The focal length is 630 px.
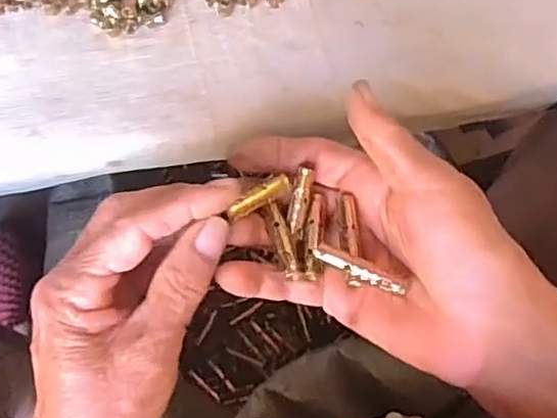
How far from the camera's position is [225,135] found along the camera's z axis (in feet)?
1.216

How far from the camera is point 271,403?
0.458m

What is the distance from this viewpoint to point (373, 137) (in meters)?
0.284

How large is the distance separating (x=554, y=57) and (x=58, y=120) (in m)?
0.301

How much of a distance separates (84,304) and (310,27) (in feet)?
0.735

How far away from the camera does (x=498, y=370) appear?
0.884ft

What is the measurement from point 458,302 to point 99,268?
0.480 ft

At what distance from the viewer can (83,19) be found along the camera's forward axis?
1.233ft

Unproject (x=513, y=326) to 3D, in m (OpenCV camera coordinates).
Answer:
(0.090, 0.044, 0.260)

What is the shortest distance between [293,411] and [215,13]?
0.278 metres

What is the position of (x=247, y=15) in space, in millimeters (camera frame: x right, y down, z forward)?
(-20, -123, 388)

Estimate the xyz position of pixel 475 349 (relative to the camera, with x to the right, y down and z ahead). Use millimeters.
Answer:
(78, 55, 270)

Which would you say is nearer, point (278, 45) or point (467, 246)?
point (467, 246)

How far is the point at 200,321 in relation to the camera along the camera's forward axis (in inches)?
25.50

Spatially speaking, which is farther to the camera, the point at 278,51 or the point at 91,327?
the point at 278,51

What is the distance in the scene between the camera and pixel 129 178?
490mm

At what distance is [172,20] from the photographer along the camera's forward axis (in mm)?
383

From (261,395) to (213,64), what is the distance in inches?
9.19

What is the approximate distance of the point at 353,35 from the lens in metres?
0.387

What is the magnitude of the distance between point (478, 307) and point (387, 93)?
0.520ft
